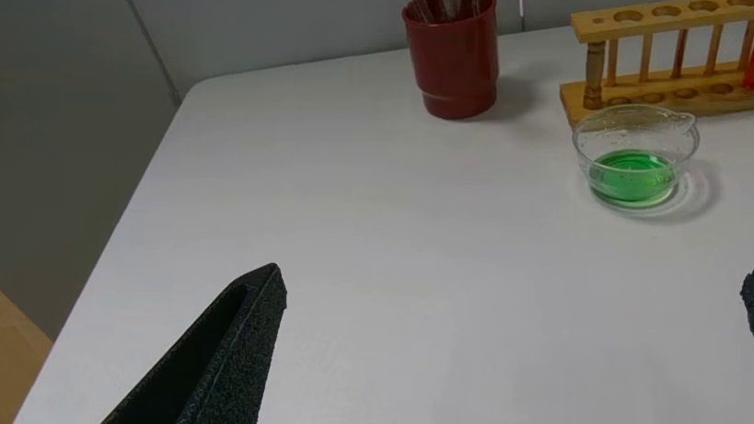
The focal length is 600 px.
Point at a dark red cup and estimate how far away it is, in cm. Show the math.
Pixel: (453, 46)
Opposite edges: (411, 58), (496, 50)
Size in pixels = sqrt((496 - 411)^2 + (58 - 50)^2) = 85 px
Real size: about 7.4 cm
Depth = focal length * real size / size in pixels = 600 * 7.4 / 85 = 52.2 cm
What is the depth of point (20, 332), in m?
1.610
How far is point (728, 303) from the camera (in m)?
0.357
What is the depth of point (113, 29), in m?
0.634
